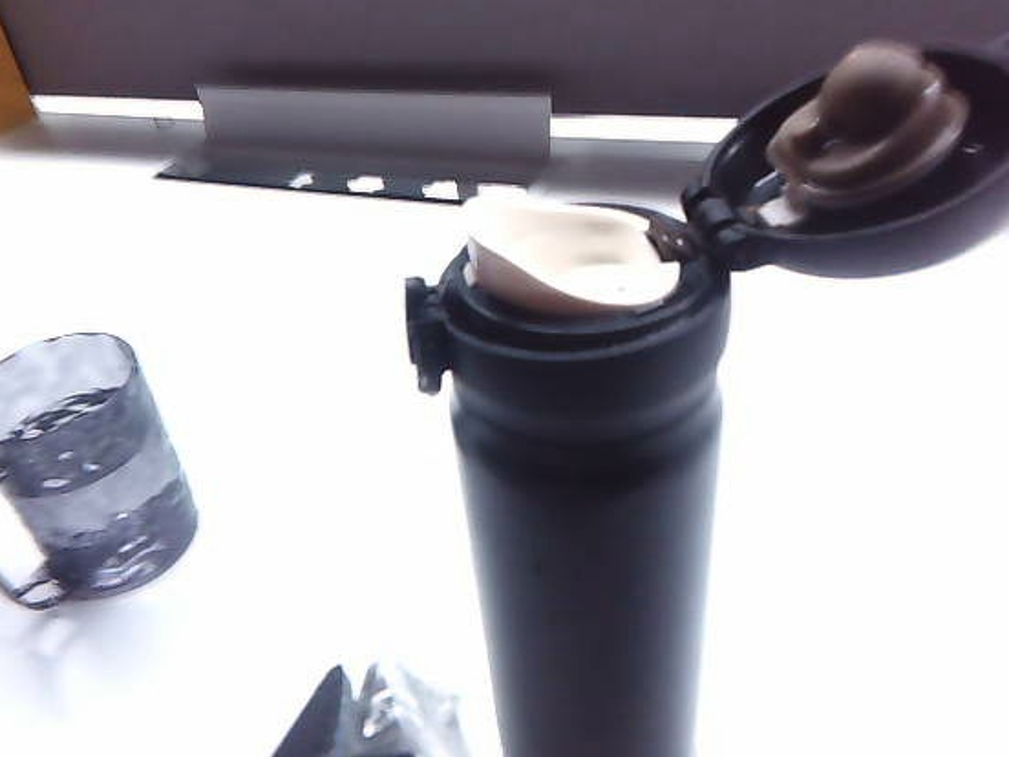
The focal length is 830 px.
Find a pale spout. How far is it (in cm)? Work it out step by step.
Pixel: (571, 258)
Edge pixels: (467, 241), (676, 277)
Apparent span = sqrt((676 - 467)**2 + (277 - 241)**2) = 212 px
Real span ~ 4.2 cm
Distance from the camera = focal length * real span / apparent span = 830 * 4.2 / 212 = 16.4 cm
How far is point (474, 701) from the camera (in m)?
0.32
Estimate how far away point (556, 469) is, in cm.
17.0
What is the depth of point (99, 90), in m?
0.93
